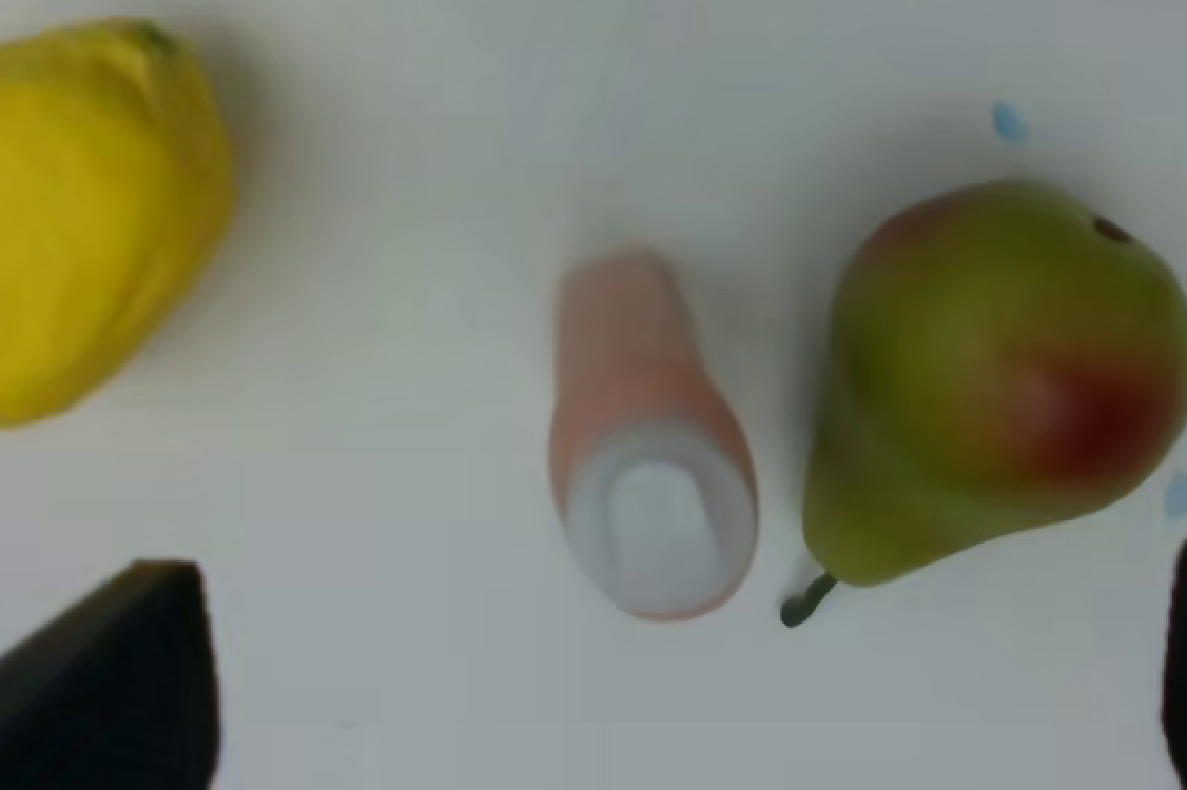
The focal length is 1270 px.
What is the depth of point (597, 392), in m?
0.213
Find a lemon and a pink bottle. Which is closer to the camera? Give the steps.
Lemon: at (104, 152), depth ≈ 22.0 cm
Pink bottle: at (652, 464), depth ≈ 19.1 cm
Comparison: 19.1 < 22.0
Answer: pink bottle
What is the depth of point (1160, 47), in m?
0.303
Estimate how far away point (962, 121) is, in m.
0.299
